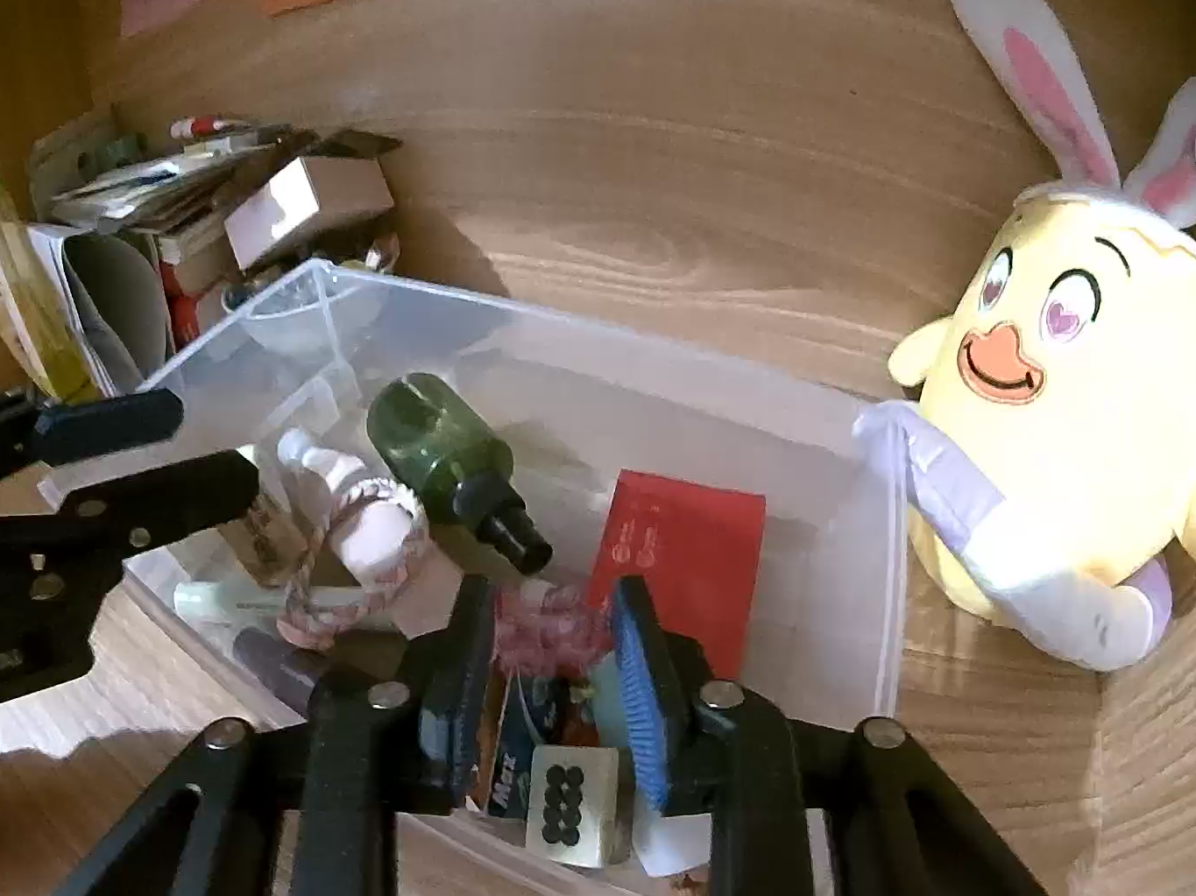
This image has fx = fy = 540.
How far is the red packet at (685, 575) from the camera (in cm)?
18.2
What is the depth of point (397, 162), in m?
0.276
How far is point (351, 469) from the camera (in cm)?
20.7
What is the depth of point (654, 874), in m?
0.119
